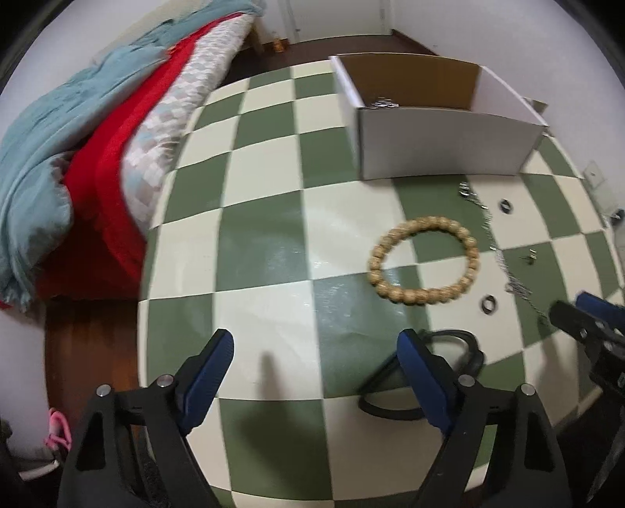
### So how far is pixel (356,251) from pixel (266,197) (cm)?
Around 8.7cm.

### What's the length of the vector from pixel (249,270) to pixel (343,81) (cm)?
Around 15.8cm.

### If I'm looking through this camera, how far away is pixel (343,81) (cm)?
Around 13.7cm.

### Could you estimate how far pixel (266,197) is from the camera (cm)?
Around 19.1cm.

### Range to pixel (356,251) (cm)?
Around 16.2cm.

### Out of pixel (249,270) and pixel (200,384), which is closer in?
Pixel (200,384).

